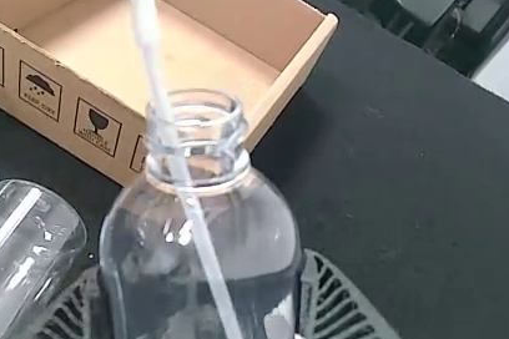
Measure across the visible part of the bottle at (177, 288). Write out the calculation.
Real span: about 3.7 cm
Edge pixels: (106, 288), (297, 288)
Span in pixels = 297 - 106 = 191 px
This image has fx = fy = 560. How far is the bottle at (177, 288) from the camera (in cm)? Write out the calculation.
Depth = focal length * real span / span in pixels = 560 * 3.7 / 191 = 10.8 cm
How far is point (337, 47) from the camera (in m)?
0.381
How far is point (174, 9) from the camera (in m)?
0.356
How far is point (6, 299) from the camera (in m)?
0.196
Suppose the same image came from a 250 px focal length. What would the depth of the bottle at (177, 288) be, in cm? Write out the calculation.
Depth = focal length * real span / span in pixels = 250 * 3.7 / 191 = 4.8 cm
